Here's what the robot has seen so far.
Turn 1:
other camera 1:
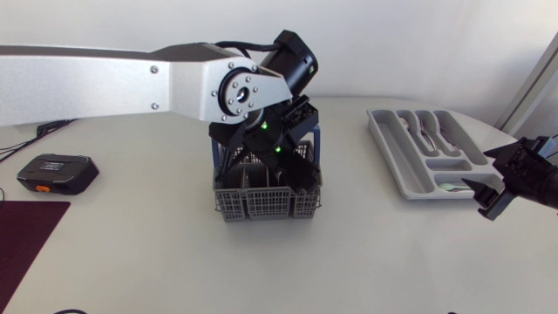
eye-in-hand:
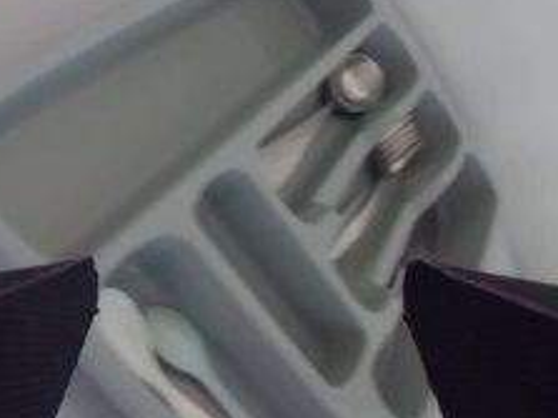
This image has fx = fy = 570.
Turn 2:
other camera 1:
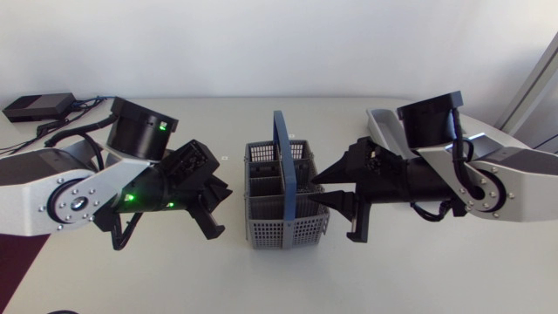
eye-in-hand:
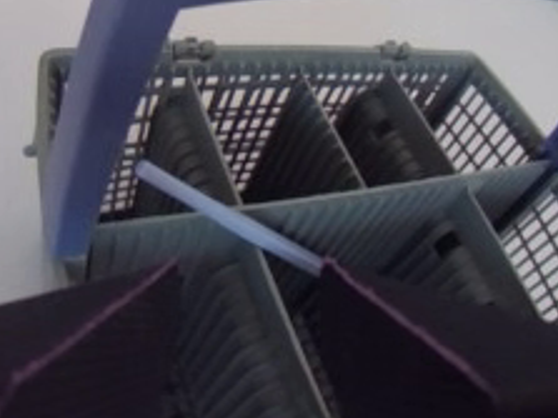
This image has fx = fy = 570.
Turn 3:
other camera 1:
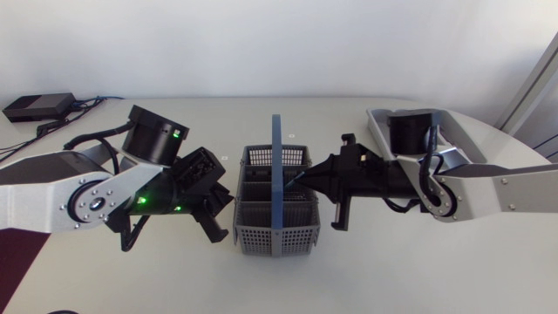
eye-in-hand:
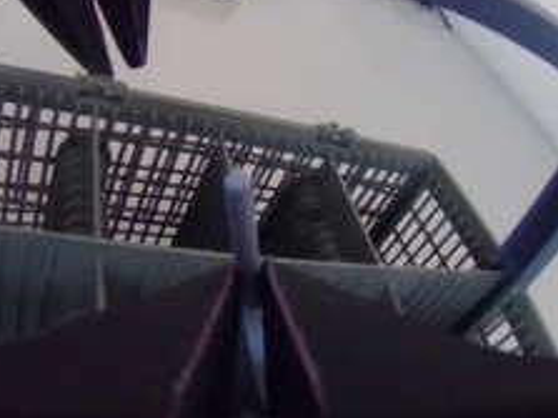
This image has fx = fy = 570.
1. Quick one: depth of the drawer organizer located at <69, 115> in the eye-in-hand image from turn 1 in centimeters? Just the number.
26.2
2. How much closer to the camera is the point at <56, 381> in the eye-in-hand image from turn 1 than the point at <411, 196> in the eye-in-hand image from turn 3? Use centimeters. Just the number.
17.8
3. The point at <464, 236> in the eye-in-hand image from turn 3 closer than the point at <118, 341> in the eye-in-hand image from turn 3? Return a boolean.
false
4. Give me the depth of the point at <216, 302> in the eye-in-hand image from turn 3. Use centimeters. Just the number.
8.3
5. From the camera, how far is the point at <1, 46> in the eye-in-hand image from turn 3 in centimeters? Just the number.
37.7
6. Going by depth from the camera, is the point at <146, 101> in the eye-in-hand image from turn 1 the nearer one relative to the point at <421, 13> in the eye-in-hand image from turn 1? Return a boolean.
true
